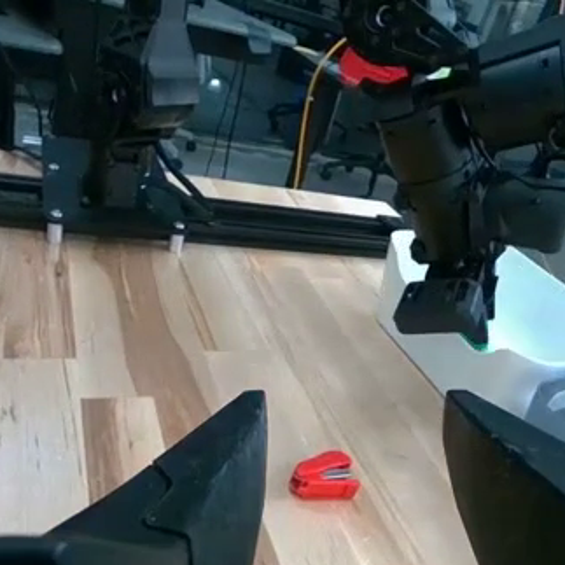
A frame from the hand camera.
| the small red stapler grasp width | 2.7 cm |
| the small red stapler distance to camera | 33.2 cm |
